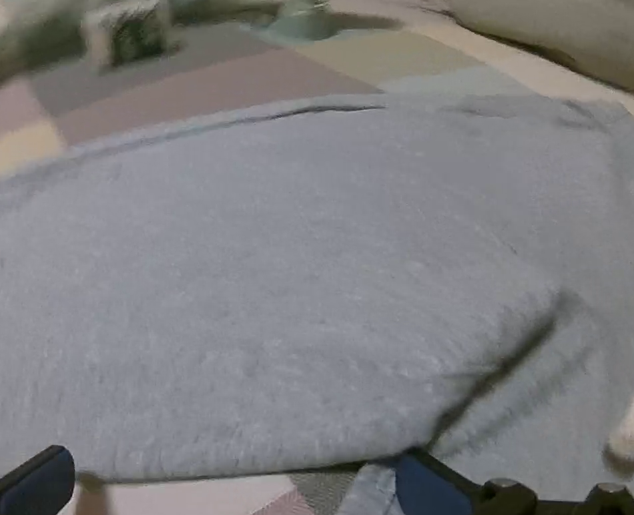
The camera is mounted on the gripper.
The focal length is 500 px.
(1) Pixel column 99, row 102 is how far from the camera, in inches?
Solution: 15.1
(2) Tell me the distance between the camera and pixel column 97, row 103. Answer in inches.
Solution: 15.1
(3) Which of these is closer to the viewer: pixel column 131, row 65 or pixel column 468, row 316?
Solution: pixel column 468, row 316
(4) Distance of pixel column 501, row 283 from the lens, in inches?
Solution: 7.4
(5) Based on this photo, what's the distance between pixel column 501, row 283 and pixel column 334, row 463, in inches?
Solution: 3.8
(6) How distant is pixel column 468, row 316 from pixel column 99, row 102, in inches?
Solution: 13.8
